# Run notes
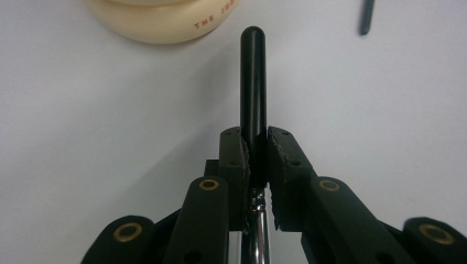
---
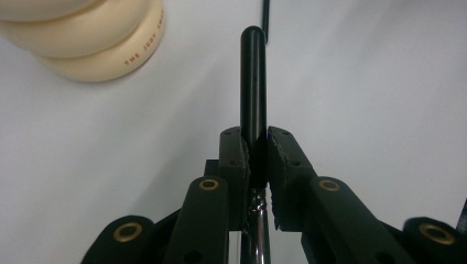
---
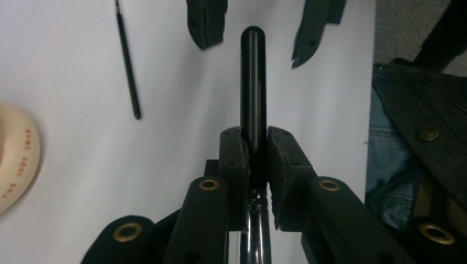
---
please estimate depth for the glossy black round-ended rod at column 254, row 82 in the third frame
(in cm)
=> ~9.2 cm
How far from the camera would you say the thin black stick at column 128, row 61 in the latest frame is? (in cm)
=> ~22.0 cm
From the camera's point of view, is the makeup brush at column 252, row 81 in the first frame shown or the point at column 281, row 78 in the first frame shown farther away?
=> the point at column 281, row 78 in the first frame shown
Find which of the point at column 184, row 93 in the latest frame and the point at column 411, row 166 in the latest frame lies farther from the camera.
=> the point at column 411, row 166 in the latest frame
